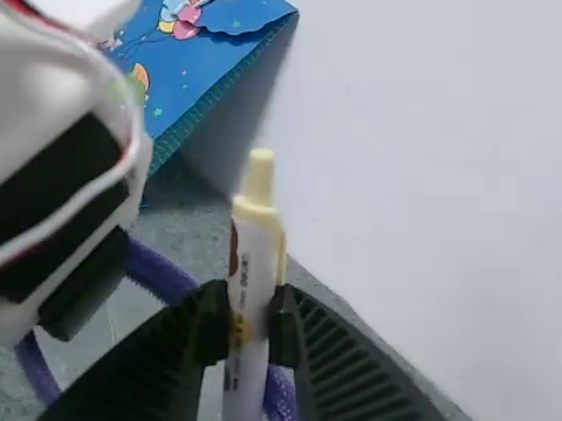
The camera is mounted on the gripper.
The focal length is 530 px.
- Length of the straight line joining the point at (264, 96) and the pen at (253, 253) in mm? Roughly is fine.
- 447 mm
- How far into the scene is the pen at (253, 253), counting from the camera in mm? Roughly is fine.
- 123 mm
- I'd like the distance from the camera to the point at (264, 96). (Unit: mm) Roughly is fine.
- 551 mm
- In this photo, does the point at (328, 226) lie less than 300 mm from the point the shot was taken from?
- No
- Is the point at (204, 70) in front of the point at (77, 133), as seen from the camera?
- No
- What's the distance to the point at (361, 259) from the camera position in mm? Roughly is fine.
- 489 mm
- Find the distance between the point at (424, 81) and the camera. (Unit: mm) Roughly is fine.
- 430 mm
